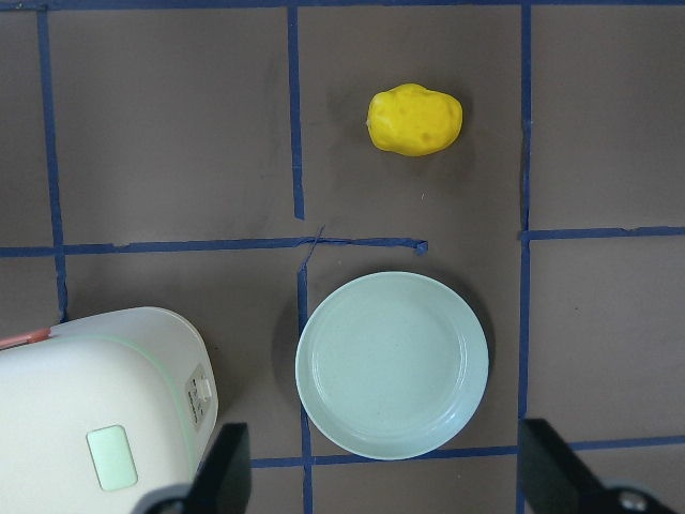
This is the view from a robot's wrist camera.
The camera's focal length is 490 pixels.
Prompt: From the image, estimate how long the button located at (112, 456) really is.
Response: Around 4.5 centimetres

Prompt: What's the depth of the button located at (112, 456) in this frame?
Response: Around 33.9 centimetres

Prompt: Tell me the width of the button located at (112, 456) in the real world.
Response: Around 2.7 centimetres

